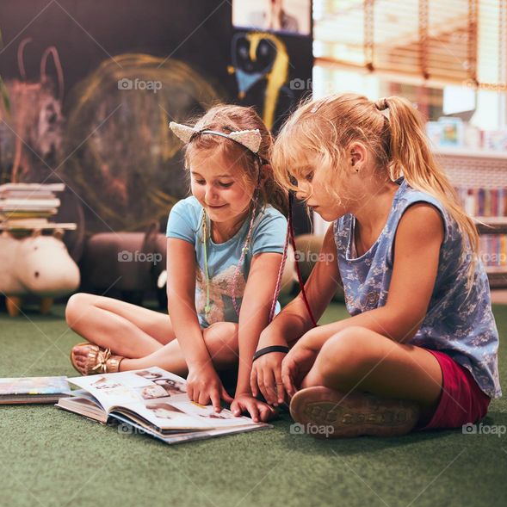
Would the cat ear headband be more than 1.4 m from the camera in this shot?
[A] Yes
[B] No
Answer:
A
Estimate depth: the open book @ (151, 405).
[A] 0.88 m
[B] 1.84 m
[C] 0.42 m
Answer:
B
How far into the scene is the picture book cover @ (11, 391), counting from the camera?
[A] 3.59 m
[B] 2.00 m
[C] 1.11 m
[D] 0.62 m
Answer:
B
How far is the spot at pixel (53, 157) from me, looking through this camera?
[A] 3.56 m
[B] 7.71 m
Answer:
A
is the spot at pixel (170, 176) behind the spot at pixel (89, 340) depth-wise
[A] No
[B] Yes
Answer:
B
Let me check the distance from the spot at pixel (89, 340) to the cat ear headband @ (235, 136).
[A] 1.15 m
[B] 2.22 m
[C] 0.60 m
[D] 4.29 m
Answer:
C
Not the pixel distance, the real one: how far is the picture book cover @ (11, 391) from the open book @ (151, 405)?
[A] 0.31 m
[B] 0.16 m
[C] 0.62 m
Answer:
A
